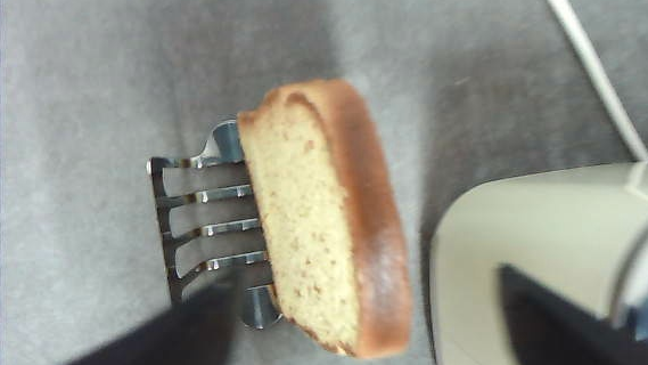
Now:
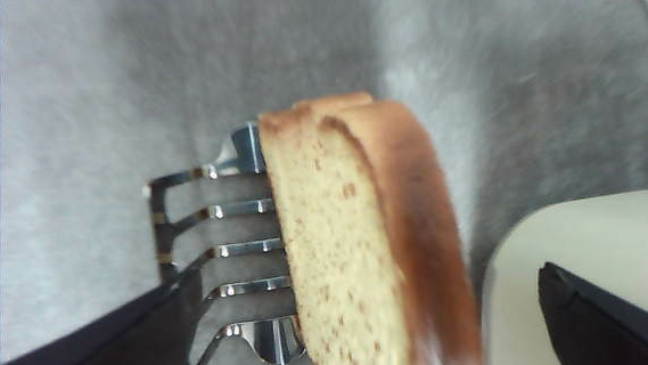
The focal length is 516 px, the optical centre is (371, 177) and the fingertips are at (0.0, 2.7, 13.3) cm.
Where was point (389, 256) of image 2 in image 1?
[337, 183]
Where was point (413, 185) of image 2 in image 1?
[353, 132]
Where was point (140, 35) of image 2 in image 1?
[136, 49]
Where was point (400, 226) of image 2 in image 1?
[343, 159]
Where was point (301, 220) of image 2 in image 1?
[274, 192]
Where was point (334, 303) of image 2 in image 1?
[302, 250]
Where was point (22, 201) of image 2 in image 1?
[34, 189]
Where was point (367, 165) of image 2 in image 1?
[319, 120]
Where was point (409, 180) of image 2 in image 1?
[349, 129]
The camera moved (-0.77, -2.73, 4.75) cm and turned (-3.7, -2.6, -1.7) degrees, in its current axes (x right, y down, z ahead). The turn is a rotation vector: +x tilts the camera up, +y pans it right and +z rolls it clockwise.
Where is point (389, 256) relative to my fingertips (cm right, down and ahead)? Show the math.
Match in image 1: (337, 183)
Lens distortion: small
Without the rotation = (337, 183) rotated by (3.7, 2.6, 1.7) degrees = (361, 149)
Shift in y = 149 - 256 = -107 px
Pixels from centre = 149 - 177 = -28 px
Depth = (focal length * move down - pixels from centre * move ahead) / shift = (516 * (-2.73) - (-28) * 4.75) / (-107) = (-1408.68 - (-133)) / (-107) = -1275.68 / (-107) = 11.9 cm
Right of the camera = (x - centre x) * depth / focal length = (389 - 371) * 11.9 / 516 = 0.4 cm
Down from the camera = (y - centre y) * depth / focal length = (256 - 177) * 11.9 / 516 = 1.8 cm
Offset = (right, down, depth) - fingertips = (0.4, 1.8, 11.9) - (0.0, 2.7, 13.3) = (0.4, -0.9, -1.4) cm
Would closing now pinch that exact spot? maybe
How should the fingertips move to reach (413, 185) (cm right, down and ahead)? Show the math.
Match in image 1: (353, 132)
Lens distortion: small
Without the rotation = (353, 132) rotated by (3.7, 2.6, 1.7) degrees = (378, 98)
Shift in y = 98 - 185 = -87 px
Pixels from centre = 98 - 177 = -79 px
Depth = (focal length * move down - pixels from centre * move ahead) / shift = (516 * (-2.73) - (-79) * 4.75) / (-87) = (-1408.68 - (-375.25)) / (-87) = -1033.43 / (-87) = 11.9 cm
Right of the camera = (x - centre x) * depth / focal length = (413 - 371) * 11.9 / 516 = 1.0 cm
Down from the camera = (y - centre y) * depth / focal length = (185 - 177) * 11.9 / 516 = 0.2 cm
Offset = (right, down, depth) - fingertips = (1.0, 0.2, 11.9) - (0.0, 2.7, 13.3) = (1.0, -2.5, -1.4) cm
Would closing now pinch that exact spot? no
